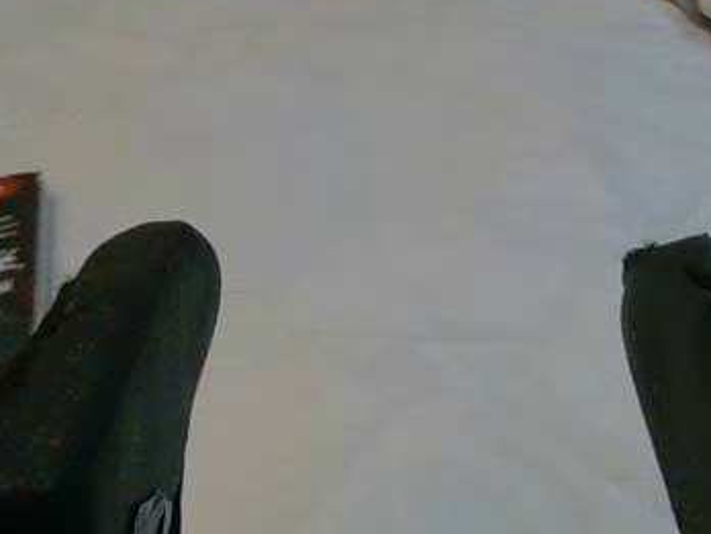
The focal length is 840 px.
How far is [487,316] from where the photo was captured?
382mm

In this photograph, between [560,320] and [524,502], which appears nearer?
[524,502]

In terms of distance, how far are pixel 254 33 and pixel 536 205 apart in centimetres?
27.3

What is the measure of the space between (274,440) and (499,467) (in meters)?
0.090

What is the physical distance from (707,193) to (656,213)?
0.030 m

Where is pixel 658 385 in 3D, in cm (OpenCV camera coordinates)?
(3.4, 1.3, 9.5)

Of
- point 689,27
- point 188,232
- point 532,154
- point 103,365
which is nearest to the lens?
point 103,365

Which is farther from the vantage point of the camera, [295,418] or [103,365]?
[295,418]

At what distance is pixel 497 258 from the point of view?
16.03 inches

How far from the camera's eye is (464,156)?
0.466 m

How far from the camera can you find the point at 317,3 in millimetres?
625

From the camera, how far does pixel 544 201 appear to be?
43.3cm

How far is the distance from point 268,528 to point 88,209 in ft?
0.736

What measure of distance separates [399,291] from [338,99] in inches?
6.84

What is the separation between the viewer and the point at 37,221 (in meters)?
0.423

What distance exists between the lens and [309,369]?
369mm

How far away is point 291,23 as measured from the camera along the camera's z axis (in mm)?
604

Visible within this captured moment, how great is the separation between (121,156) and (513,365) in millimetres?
273

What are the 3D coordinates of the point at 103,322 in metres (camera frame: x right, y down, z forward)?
(-0.023, 0.005, 0.078)

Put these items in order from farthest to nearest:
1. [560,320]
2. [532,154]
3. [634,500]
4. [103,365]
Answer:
[532,154] > [560,320] > [634,500] > [103,365]

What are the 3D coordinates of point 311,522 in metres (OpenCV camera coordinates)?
(-0.016, 0.095, 0.321)

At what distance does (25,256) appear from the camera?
40.5cm

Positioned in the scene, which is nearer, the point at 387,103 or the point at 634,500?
the point at 634,500
